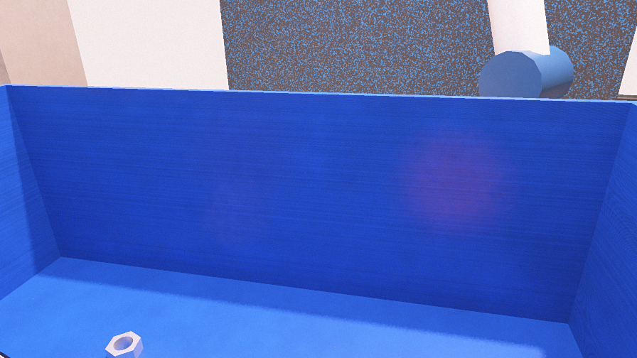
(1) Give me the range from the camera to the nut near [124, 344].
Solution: approximately 381mm
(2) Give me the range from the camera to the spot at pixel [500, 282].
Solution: approximately 398mm
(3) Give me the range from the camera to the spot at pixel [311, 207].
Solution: approximately 413mm
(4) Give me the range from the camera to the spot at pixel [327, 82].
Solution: approximately 778mm
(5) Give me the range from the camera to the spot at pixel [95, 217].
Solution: approximately 483mm
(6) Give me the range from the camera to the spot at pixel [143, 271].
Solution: approximately 491mm
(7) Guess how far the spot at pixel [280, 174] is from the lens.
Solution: approximately 405mm
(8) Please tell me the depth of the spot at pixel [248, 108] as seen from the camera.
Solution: approximately 385mm
